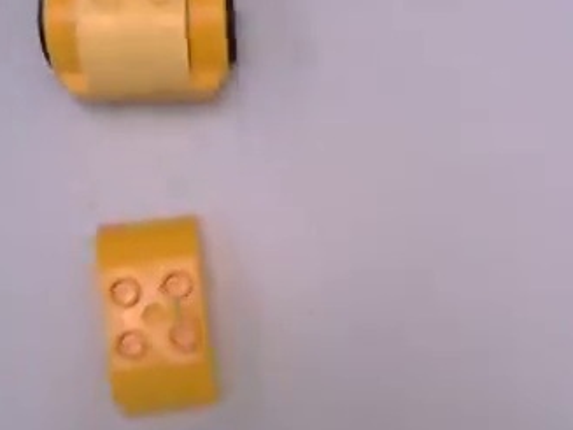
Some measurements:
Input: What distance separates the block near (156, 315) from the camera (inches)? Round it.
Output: 8
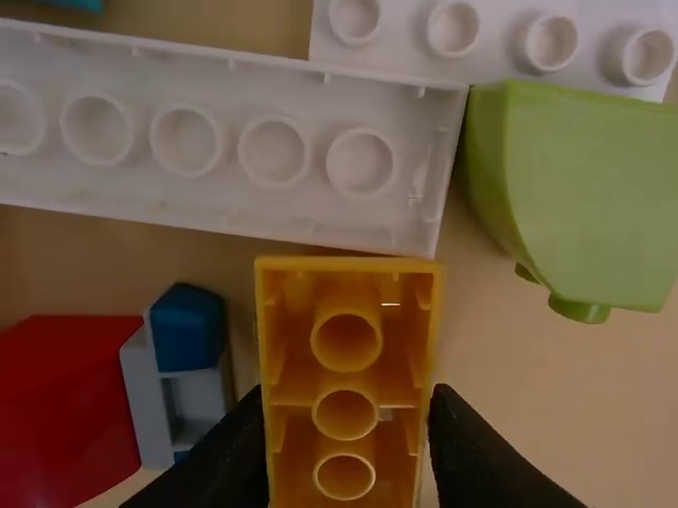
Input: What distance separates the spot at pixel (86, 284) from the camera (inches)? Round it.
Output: 4
